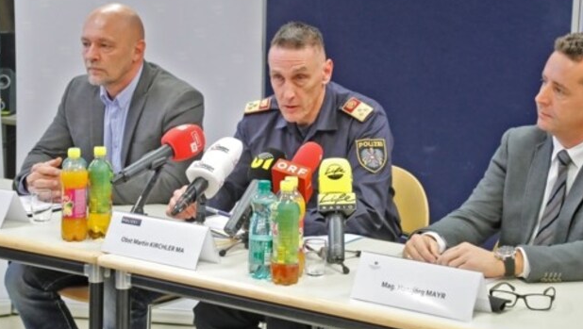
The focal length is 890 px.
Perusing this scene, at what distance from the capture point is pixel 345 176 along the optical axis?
90.3 inches

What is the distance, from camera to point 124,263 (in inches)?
93.3

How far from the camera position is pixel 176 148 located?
2647 mm

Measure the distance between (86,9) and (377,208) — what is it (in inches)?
73.3

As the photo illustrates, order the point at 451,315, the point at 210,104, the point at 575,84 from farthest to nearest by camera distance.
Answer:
the point at 210,104 → the point at 575,84 → the point at 451,315

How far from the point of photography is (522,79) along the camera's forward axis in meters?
4.01

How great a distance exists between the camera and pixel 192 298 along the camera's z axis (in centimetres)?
229

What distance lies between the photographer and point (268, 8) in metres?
4.61

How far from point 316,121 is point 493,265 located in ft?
3.24

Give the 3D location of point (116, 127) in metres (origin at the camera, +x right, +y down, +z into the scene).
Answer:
(-0.66, -0.14, 3.37)

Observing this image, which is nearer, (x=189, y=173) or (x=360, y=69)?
(x=189, y=173)

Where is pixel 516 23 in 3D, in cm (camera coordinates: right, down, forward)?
(102, -64, 399)

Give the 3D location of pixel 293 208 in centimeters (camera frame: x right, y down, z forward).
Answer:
(1, 11, 218)

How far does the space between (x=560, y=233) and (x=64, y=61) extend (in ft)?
8.09

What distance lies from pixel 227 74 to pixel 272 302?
7.33 ft

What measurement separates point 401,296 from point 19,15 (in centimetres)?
261

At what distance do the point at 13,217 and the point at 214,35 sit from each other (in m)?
1.69

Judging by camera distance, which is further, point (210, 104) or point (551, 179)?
point (210, 104)

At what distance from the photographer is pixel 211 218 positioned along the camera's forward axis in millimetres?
2825

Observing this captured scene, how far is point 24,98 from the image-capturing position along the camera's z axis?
4042mm

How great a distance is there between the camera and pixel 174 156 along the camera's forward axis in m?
2.66

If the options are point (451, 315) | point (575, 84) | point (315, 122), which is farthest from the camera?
point (315, 122)

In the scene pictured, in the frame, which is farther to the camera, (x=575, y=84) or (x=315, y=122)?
(x=315, y=122)
